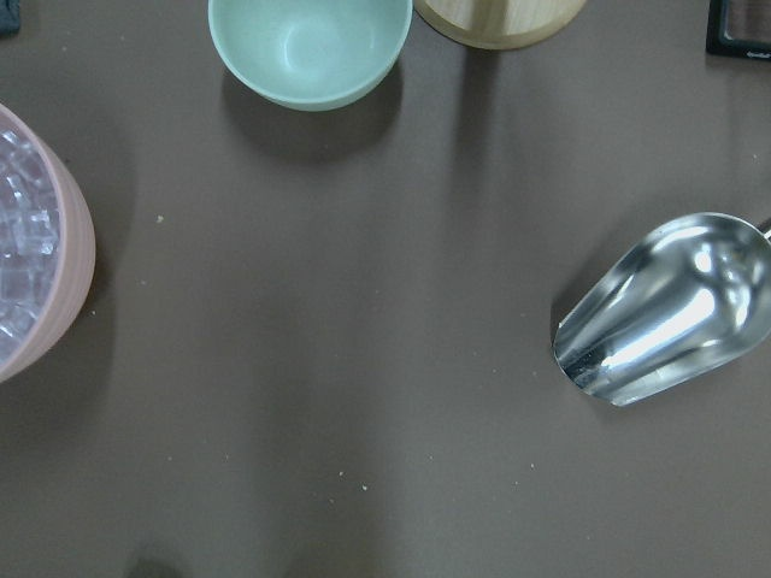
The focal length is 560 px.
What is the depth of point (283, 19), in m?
0.412
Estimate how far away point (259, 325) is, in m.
0.405
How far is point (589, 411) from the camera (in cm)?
39.2
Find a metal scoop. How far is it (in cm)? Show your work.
Location: (681, 307)
Opposite edges: (641, 241), (700, 374)
Apparent size = √((700 − 641)² + (374 − 241)²) = 145 px
Actual size ≈ 9.6 cm
Distance from the camera = focal length × actual size / apparent size = 560 × 9.6 / 145 = 37.1 cm
